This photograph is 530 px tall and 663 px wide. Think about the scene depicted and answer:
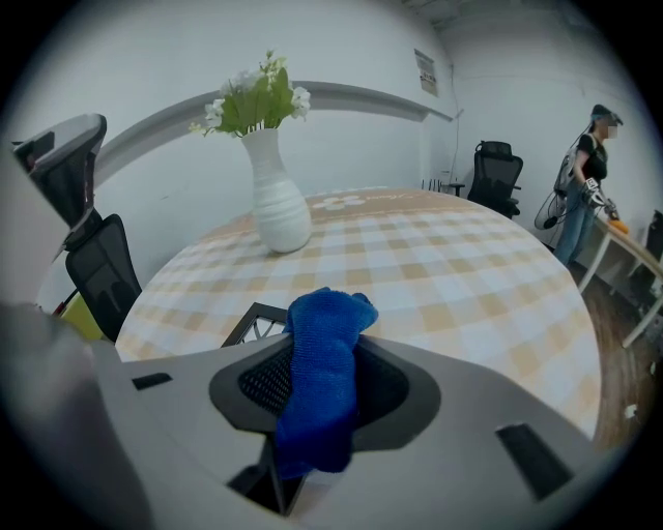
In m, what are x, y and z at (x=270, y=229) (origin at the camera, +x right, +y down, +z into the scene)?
(-0.094, -0.048, 0.239)

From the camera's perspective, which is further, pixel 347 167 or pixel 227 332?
pixel 347 167

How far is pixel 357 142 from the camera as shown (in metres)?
1.174

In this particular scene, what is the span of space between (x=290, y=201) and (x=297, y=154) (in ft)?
3.465

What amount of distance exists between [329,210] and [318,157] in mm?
922

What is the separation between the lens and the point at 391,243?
9.75 inches

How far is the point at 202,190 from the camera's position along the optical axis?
81.4cm

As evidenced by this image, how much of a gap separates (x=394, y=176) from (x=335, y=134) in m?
0.804

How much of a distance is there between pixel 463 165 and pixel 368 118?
5.514 ft

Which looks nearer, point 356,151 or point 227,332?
point 227,332

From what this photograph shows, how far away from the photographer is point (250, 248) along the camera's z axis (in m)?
0.320

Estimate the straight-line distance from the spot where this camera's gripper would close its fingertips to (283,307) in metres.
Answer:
0.078

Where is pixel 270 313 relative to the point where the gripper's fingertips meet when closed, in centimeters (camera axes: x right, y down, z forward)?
(-5.3, 0.3, 4.3)

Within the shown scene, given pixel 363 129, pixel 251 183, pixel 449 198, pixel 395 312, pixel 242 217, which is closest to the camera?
pixel 395 312

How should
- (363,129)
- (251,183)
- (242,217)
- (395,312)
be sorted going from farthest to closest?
(363,129), (251,183), (242,217), (395,312)

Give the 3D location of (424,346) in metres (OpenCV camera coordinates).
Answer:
(0.079, 0.073, 0.108)

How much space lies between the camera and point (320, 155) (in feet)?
3.598

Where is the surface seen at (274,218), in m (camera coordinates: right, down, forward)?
(-0.086, -0.062, 0.230)

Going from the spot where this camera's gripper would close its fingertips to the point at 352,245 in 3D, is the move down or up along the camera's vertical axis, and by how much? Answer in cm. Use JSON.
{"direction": "up", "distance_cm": 7.5}

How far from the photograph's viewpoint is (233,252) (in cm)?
32.2

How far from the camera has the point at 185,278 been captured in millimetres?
259

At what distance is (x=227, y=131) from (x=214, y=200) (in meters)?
0.959

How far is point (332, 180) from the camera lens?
1.231 meters

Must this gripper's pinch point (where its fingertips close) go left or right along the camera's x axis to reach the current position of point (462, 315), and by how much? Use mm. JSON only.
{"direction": "right", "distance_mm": 137}

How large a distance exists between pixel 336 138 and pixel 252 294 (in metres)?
1.366

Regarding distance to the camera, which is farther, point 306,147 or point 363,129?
point 363,129

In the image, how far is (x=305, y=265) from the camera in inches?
9.24
